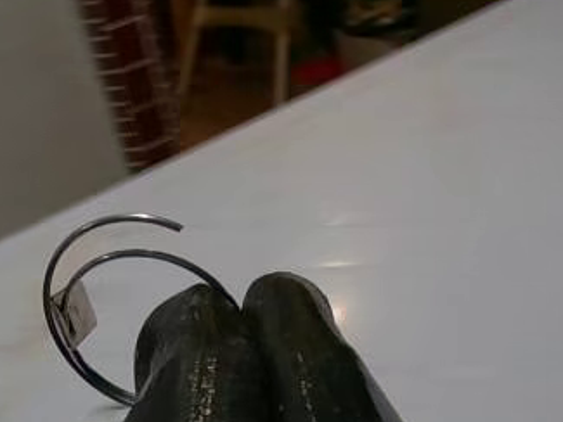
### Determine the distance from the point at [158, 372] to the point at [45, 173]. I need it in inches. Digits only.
33.1

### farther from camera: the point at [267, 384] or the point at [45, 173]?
point at [45, 173]

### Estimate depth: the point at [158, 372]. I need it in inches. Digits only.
2.9

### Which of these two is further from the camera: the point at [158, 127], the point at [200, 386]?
point at [158, 127]

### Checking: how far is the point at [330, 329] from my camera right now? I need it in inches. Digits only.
3.2

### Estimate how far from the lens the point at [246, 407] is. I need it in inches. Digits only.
2.6

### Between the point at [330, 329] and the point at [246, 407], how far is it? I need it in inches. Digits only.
0.7

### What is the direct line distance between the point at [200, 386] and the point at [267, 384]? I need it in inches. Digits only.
0.3

